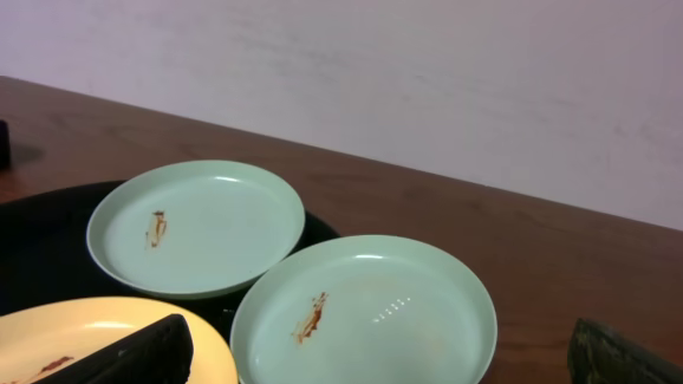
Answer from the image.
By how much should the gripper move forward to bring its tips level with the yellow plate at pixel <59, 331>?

0.117 m ahead.

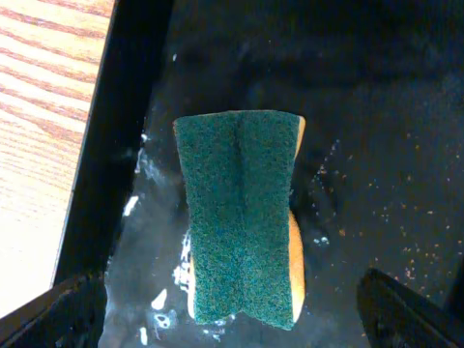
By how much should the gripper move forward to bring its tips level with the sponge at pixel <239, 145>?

0.057 m ahead.

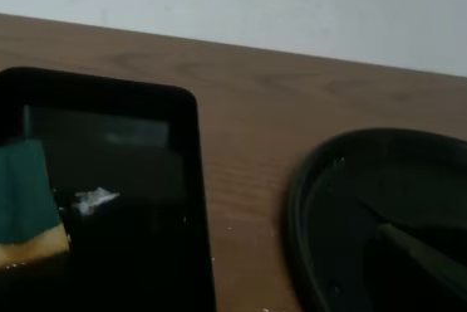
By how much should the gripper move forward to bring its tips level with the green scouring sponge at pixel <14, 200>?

0.143 m ahead.

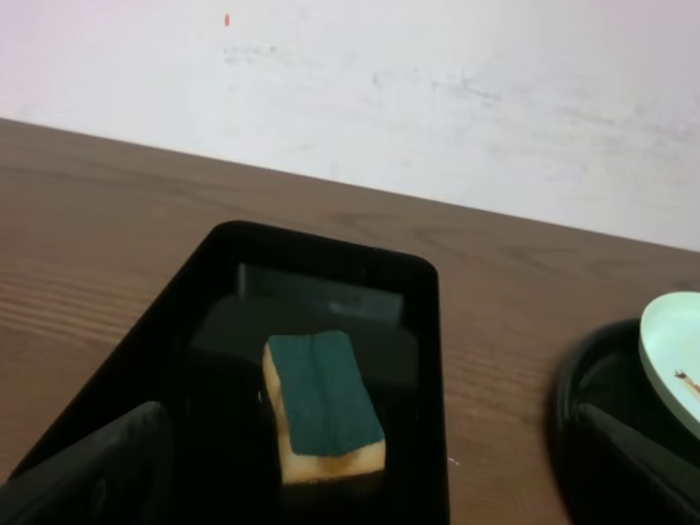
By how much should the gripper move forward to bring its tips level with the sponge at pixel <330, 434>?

0.119 m ahead.

